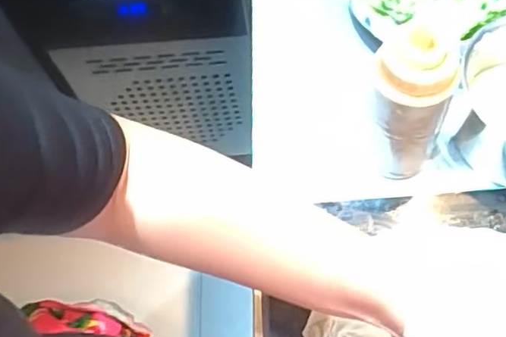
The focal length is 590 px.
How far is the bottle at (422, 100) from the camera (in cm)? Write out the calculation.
Edges: (412, 21), (412, 177)
True span: about 13.1 cm
Apparent span = 177 - 21 = 156 px
Distance from the camera = focal length * true span / apparent span = 590 * 13.1 / 156 = 49.5 cm
